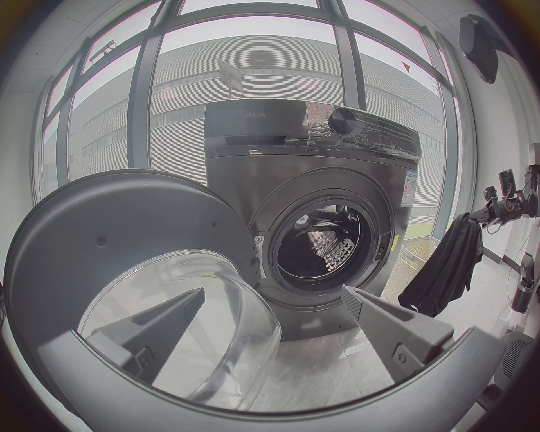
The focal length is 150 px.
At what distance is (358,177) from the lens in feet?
1.02

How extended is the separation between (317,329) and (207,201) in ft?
2.13

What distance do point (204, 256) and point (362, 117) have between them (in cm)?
42.3

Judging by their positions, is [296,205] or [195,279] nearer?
[195,279]

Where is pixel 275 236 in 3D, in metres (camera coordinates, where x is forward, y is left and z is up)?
(0.349, -0.014, -0.049)

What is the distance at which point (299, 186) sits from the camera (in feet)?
1.03

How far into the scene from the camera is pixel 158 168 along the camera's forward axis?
2.930ft

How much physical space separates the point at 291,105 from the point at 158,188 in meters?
0.29

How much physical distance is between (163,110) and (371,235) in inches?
56.30

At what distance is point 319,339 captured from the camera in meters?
0.51

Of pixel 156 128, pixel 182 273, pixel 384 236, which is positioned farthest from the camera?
pixel 156 128

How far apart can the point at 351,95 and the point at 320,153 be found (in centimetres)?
90.3

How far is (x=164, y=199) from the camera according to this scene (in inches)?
4.74

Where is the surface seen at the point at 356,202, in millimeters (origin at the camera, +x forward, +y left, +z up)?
(335, -222, 32)

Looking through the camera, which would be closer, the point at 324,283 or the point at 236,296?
the point at 236,296

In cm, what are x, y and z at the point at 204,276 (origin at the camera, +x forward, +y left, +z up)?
(16.4, 8.0, -7.6)

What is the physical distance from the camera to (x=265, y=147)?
0.28 m

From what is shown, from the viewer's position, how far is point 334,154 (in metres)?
0.29

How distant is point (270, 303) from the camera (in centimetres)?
41.8

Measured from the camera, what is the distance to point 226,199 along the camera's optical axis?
310mm

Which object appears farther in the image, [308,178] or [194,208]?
[308,178]

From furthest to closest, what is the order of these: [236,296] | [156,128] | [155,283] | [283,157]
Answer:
1. [156,128]
2. [283,157]
3. [236,296]
4. [155,283]

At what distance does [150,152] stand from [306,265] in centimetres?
125.3
